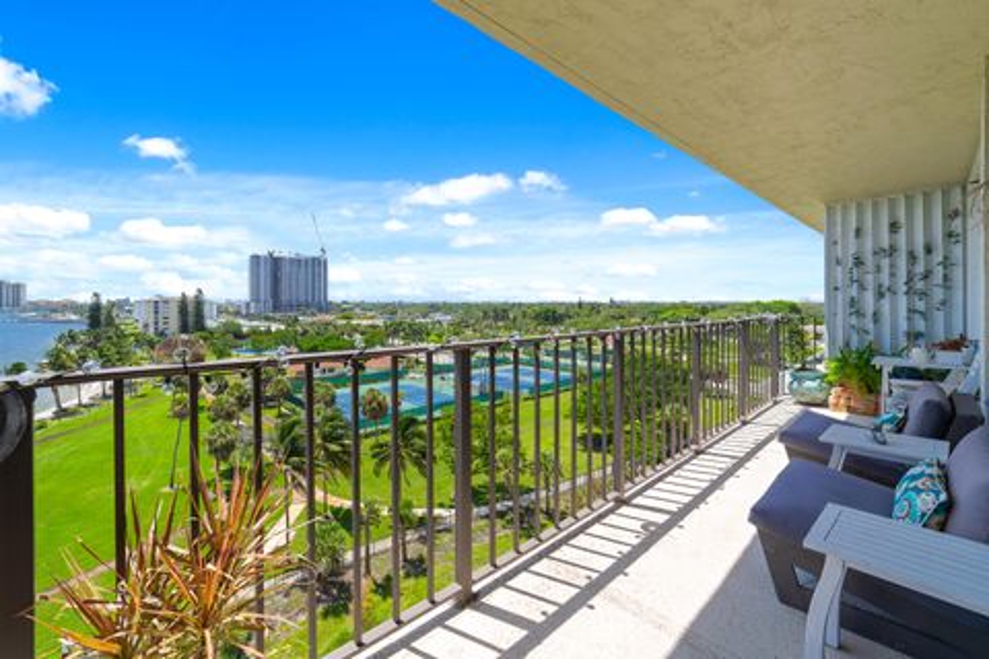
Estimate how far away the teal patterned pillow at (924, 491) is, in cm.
184.8
